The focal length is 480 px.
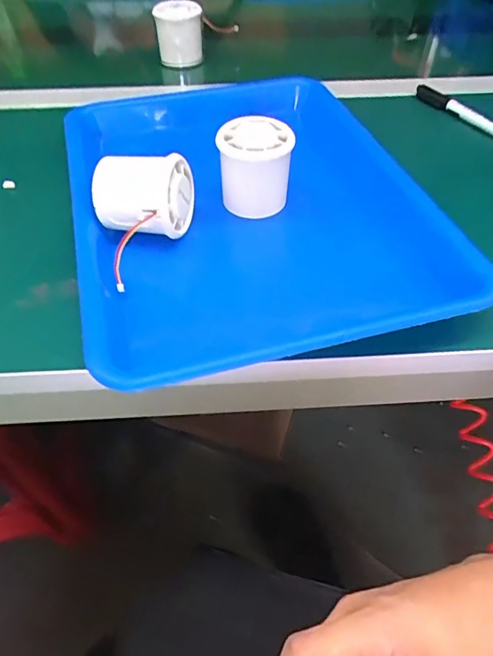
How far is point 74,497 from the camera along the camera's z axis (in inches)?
35.84

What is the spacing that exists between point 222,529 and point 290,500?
0.148 meters

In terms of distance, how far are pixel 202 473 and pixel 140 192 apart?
738 mm

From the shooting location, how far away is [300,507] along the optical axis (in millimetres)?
944

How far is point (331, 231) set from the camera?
381mm

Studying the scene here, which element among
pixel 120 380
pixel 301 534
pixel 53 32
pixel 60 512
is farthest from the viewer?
pixel 53 32

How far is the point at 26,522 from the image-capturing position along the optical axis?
80.6cm

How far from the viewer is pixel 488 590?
0.882 ft

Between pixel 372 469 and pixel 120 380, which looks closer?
pixel 120 380

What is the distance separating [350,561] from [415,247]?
2.504 ft

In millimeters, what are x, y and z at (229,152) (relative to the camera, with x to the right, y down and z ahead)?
(-12, -125, 339)

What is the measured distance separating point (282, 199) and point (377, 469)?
69.7 centimetres

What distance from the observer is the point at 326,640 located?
0.241 metres

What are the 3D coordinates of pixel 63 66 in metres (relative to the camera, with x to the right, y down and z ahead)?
(-0.472, -0.677, 1.233)

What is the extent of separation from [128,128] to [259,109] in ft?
0.424

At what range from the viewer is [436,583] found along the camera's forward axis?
0.271m

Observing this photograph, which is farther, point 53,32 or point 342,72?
point 53,32

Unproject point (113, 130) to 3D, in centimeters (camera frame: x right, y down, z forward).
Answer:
(-12.7, -18.9, 45.4)

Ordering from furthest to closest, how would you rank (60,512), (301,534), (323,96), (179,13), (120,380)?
(301,534) → (60,512) → (179,13) → (323,96) → (120,380)

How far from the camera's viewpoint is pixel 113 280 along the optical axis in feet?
1.033

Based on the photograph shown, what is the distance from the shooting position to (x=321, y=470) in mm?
932

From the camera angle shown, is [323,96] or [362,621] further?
[323,96]

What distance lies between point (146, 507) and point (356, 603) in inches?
30.12
